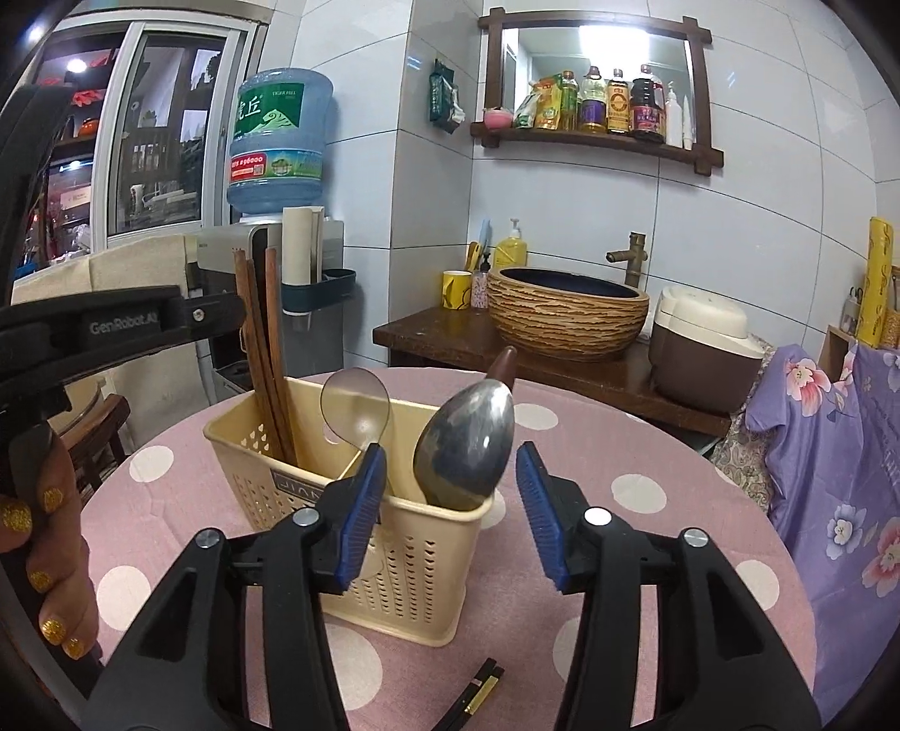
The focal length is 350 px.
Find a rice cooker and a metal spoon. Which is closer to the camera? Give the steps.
Rice cooker: pixel (703, 349), depth ≈ 44.6 cm
Metal spoon: pixel (467, 445), depth ≈ 12.4 cm
Depths: 12.4 < 44.6
Closer: metal spoon
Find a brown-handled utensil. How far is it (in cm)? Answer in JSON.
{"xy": [504, 363], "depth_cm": 15.6}
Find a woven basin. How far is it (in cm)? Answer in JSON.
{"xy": [568, 315], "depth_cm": 60.6}
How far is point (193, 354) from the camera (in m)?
0.81
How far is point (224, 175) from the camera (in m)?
0.76
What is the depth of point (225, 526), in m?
0.24
